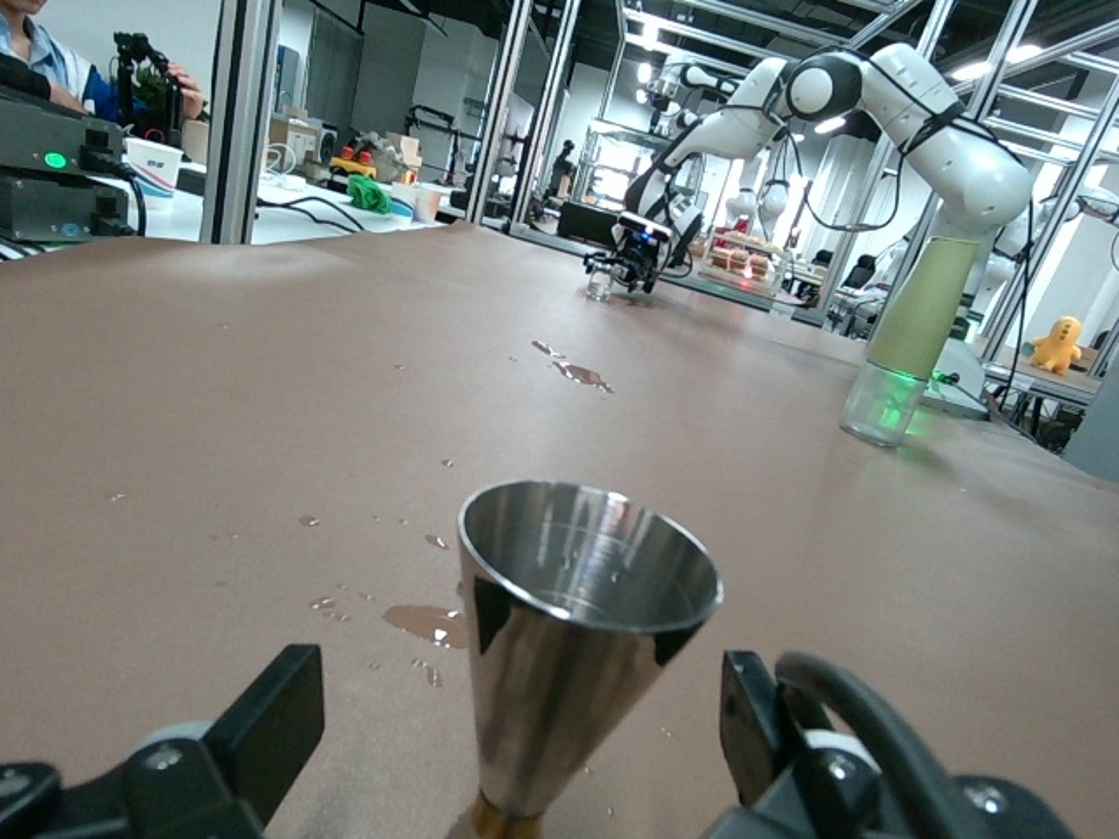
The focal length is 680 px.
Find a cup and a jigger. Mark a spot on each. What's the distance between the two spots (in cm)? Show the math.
Cup: at (158, 161), depth ≈ 96.6 cm
Jigger: at (588, 586), depth ≈ 13.8 cm
Difference across the image ≈ 72.1 cm
Depth difference = 96.6 - 13.8 = 82.8 cm
Straight-line distance = sqrt(difference across the image^2 + depth difference^2) = sqrt(72.1^2 + 82.8^2) = 109.8 cm
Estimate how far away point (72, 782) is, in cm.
17.6
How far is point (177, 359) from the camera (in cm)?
45.1
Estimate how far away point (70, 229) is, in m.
0.67
